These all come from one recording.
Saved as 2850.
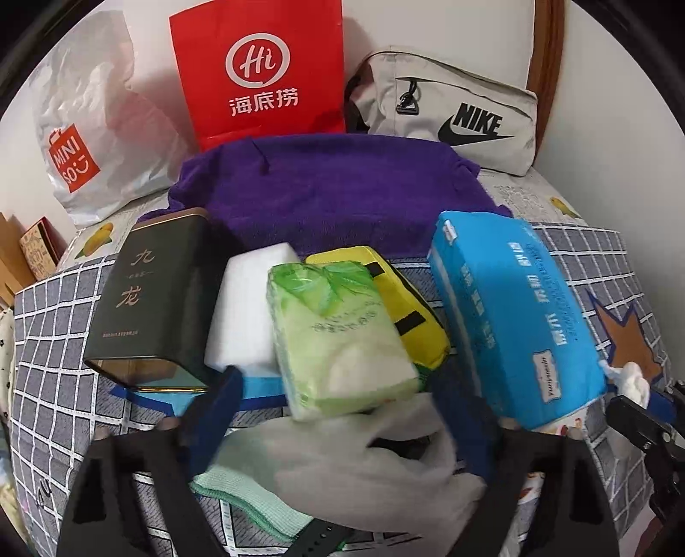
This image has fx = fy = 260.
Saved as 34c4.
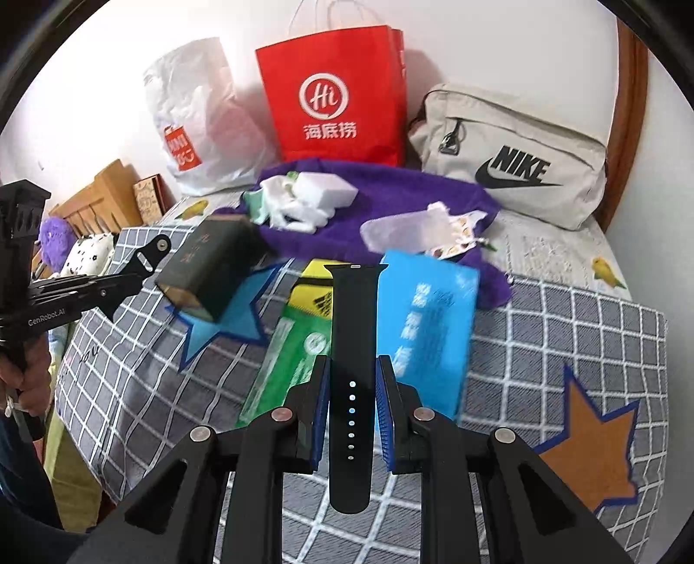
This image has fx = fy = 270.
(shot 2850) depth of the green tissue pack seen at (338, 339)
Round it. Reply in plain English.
The green tissue pack seen at (338, 339) appears at a camera distance of 10cm.

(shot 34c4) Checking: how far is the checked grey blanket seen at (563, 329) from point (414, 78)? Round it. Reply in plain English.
Measured point to point, the checked grey blanket seen at (563, 329) and point (414, 78) are 49cm apart.

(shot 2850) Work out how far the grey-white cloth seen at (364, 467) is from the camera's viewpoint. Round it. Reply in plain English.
In camera coordinates, the grey-white cloth seen at (364, 467) has a depth of 9cm.

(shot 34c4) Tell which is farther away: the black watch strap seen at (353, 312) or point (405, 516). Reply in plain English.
Comparing point (405, 516) and the black watch strap seen at (353, 312), the more distant object is point (405, 516).

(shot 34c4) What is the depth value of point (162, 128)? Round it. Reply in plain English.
Measured from the camera, point (162, 128) is 34cm away.

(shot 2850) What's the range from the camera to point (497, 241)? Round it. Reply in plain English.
Point (497, 241) sits 15cm from the camera.

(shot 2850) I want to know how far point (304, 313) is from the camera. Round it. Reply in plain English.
Point (304, 313) sits 11cm from the camera.

